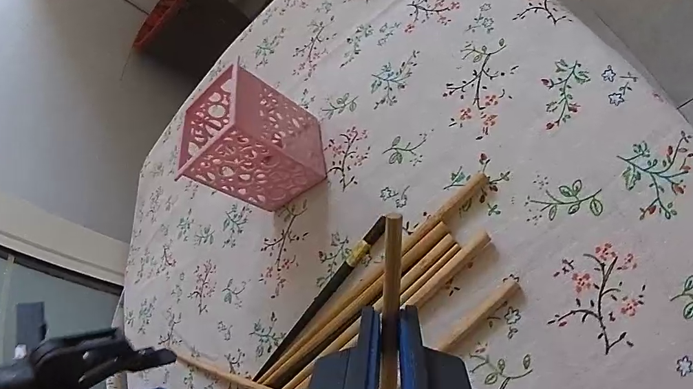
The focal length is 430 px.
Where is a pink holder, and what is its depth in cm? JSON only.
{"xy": [250, 142], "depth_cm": 28.8}
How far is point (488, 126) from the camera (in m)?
0.273
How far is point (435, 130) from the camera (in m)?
0.298
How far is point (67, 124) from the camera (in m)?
0.680
